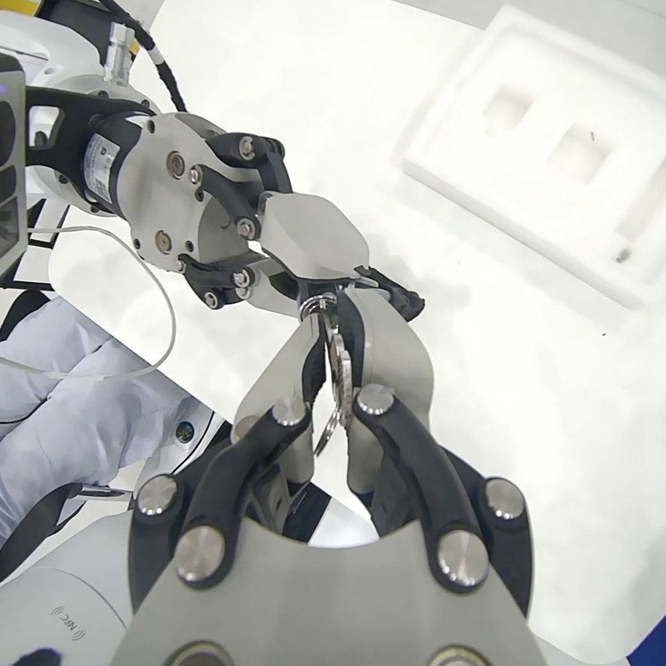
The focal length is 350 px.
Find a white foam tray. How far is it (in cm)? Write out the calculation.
Location: (561, 142)
Endpoints: (526, 244), (634, 65)
Span in the image = √((634 - 526)² + (244 - 65)²) = 209 px
Physical span ≈ 22.0 cm
Depth = focal length · physical span / span in the image = 350 · 22.0 / 209 = 36.8 cm
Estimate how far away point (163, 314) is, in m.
0.523
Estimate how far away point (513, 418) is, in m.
0.400
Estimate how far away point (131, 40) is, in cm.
17.8
